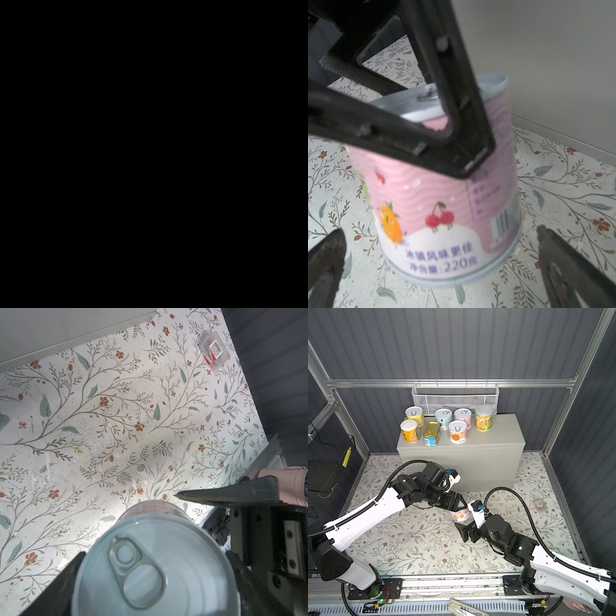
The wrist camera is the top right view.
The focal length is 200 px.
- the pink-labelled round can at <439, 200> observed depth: 0.064 m
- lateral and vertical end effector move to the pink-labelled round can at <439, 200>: left 0.000 m and up 0.039 m
